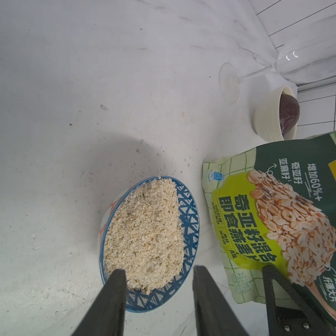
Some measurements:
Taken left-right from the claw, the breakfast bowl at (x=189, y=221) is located 4.7 cm to the right.
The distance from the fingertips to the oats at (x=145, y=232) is 7.4 cm.
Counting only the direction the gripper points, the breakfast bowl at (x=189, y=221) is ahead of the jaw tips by 10.7 cm.
